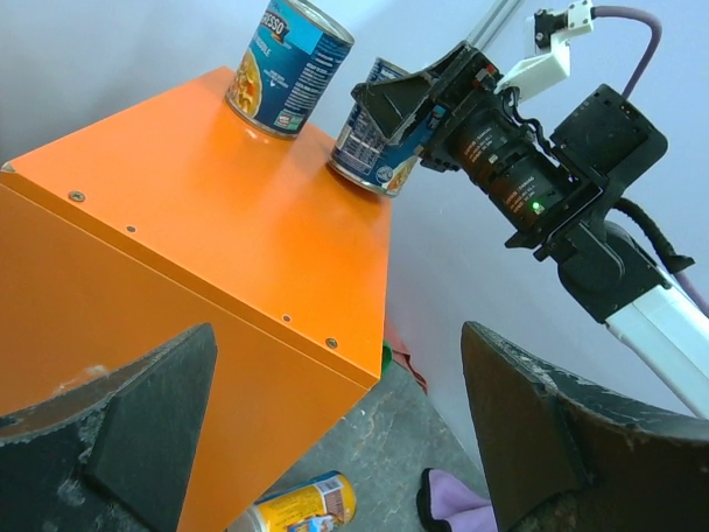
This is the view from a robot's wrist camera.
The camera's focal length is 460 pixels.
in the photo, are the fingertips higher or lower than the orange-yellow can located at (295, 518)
Higher.
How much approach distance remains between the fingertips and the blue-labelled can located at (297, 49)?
12.9 inches.
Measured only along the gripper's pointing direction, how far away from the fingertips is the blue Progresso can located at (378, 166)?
11.0 inches.
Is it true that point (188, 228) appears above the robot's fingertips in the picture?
Yes.
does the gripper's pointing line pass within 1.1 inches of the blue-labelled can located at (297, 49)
No.
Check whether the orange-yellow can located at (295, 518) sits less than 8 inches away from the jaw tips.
No.
